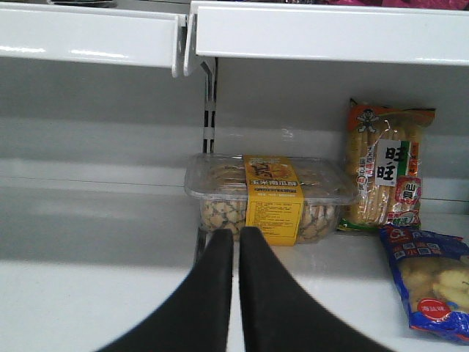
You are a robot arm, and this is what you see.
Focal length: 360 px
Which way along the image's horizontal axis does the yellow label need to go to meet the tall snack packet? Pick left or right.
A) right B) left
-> A) right
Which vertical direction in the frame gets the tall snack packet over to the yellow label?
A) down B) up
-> A) down
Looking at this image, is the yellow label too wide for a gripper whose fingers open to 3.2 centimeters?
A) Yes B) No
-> A) Yes
